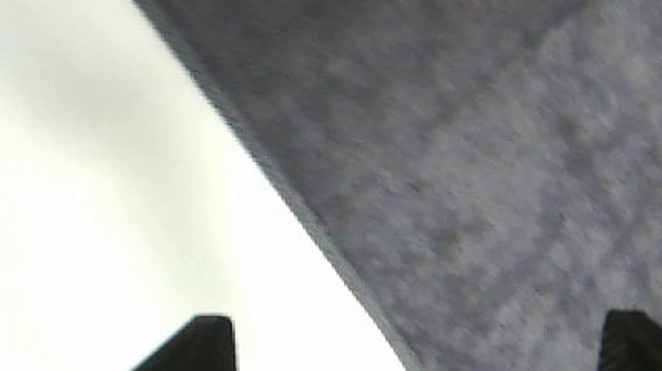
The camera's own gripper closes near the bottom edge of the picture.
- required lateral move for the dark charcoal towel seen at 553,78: right
